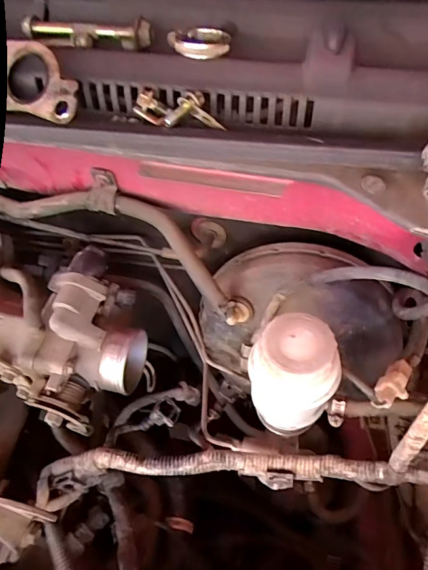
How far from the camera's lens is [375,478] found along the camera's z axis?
0.293m

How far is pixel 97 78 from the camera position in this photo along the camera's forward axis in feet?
1.050

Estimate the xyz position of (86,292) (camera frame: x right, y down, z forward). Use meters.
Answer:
(-0.111, 0.007, 0.371)

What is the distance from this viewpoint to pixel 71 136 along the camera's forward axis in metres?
0.315

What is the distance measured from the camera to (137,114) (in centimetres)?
32.3

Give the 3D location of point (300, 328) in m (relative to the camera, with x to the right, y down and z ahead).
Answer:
(0.056, 0.028, 0.281)

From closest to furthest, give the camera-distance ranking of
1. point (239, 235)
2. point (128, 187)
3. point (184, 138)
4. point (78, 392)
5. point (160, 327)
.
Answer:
point (184, 138) < point (78, 392) < point (128, 187) < point (239, 235) < point (160, 327)

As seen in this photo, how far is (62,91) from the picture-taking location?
309mm

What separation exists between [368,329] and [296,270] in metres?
0.087

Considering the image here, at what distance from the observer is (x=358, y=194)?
0.296 meters

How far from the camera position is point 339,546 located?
1.510 ft

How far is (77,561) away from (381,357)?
1.087 ft

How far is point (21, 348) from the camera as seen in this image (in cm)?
36.5

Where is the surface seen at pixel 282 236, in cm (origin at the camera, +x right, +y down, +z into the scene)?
(7.1, -5.0, 44.7)

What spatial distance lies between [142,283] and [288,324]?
0.233m

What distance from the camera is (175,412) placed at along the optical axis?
16.07 inches

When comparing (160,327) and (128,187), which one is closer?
(128,187)

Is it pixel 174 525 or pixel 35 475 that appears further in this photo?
pixel 35 475

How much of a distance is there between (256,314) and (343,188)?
15.1cm

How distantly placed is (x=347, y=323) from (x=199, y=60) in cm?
25.0

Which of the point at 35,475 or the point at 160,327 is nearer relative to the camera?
the point at 35,475

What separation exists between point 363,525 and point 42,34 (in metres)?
0.559

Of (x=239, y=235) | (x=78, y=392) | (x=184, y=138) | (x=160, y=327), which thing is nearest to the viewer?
(x=184, y=138)
